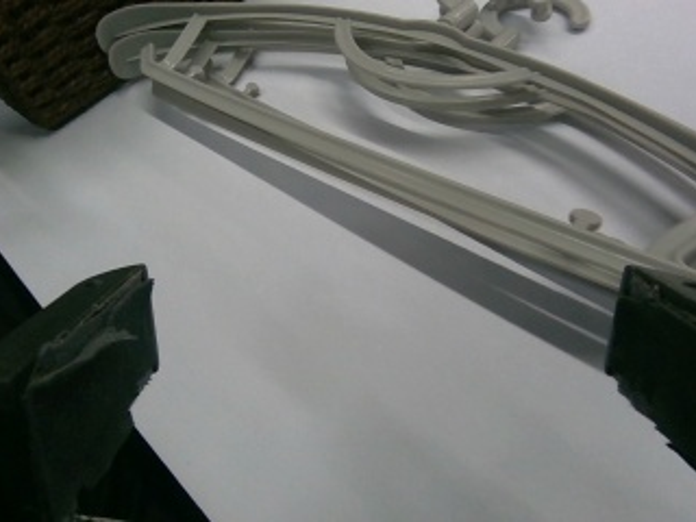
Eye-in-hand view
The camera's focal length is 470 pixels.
Please tell me the depth of the spot at pixel (x=14, y=85) as seen from the camera. A rough figure will do. -> The depth is 12 inches.
Please tell me the depth of the spot at pixel (x=644, y=457) as seen from the camera. A rough figure will do. -> The depth is 6 inches.
Please tell me the depth of the spot at pixel (x=516, y=153) as seen from the camera. A rough figure will do. -> The depth is 9 inches.
